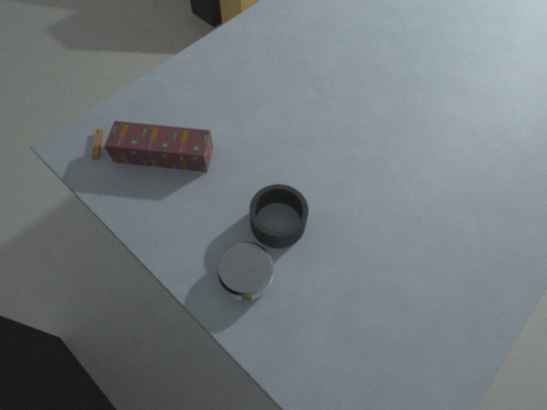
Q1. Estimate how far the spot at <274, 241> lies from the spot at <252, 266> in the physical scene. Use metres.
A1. Approximately 0.055 metres.

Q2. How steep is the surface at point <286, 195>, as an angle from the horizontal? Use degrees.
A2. Approximately 90 degrees.

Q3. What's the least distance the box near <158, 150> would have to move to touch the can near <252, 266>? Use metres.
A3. Approximately 0.161 metres.

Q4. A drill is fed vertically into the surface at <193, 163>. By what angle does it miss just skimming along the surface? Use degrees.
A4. Approximately 0 degrees.

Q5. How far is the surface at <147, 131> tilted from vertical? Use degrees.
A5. Approximately 90 degrees.

